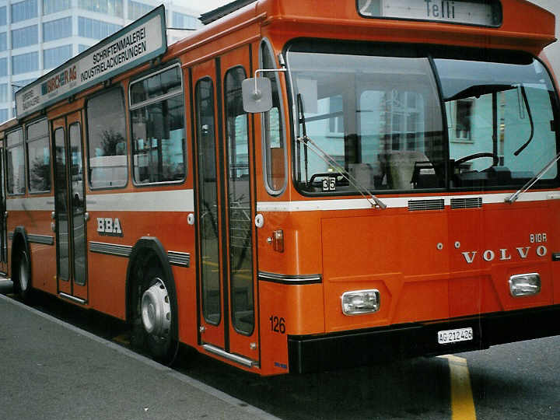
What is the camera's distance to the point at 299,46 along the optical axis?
15.4 feet

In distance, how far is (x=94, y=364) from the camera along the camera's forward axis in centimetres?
644

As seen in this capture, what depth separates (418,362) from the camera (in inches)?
266

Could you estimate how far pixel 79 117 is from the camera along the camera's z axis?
8487mm

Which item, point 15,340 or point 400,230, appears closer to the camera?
point 400,230

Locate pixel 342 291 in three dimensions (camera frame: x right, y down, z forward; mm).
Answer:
(416, 540, 4699)

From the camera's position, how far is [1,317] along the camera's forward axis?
347 inches

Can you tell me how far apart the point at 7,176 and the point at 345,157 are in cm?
839

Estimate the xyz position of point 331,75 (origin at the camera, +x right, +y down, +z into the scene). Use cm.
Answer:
(35, -90, 473)

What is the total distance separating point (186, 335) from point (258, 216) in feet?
5.74

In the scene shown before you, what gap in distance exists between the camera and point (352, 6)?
15.7 feet

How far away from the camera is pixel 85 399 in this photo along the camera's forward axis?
215 inches

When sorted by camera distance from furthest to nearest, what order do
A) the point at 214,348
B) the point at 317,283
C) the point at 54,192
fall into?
the point at 54,192, the point at 214,348, the point at 317,283

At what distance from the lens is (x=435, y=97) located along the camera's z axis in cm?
501

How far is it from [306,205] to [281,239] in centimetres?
29

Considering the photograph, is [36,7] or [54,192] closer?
[36,7]

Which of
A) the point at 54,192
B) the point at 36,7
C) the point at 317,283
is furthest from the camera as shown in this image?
the point at 54,192

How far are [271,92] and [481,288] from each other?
2091 millimetres

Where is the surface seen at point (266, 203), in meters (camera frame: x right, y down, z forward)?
(-0.09, -0.05, 4.85)

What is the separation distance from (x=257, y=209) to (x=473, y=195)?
1563 mm

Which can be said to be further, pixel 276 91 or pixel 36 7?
pixel 36 7

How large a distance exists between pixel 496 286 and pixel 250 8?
267 centimetres

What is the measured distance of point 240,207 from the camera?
207 inches
